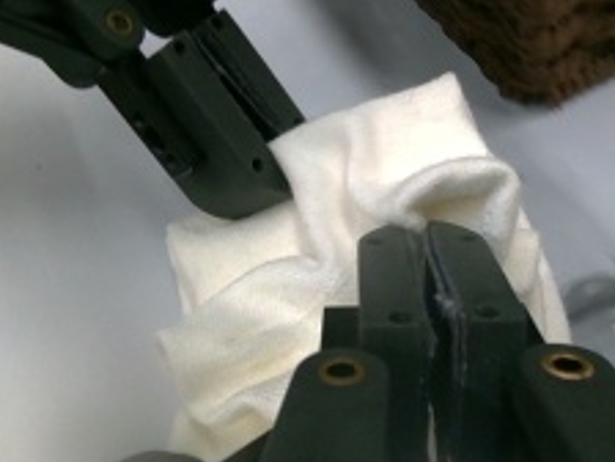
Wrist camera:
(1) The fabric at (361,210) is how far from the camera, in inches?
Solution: Roughly 4.0 inches from the viewpoint.
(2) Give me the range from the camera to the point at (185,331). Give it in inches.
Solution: Roughly 4.2 inches.
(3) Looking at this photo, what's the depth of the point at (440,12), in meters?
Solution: Its depth is about 0.184 meters.
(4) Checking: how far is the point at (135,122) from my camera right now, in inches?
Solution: Depth: 4.9 inches.
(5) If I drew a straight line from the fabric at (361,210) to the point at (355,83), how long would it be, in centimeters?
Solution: Just about 10.1 centimeters.
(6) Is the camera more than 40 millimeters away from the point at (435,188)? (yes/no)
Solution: Yes
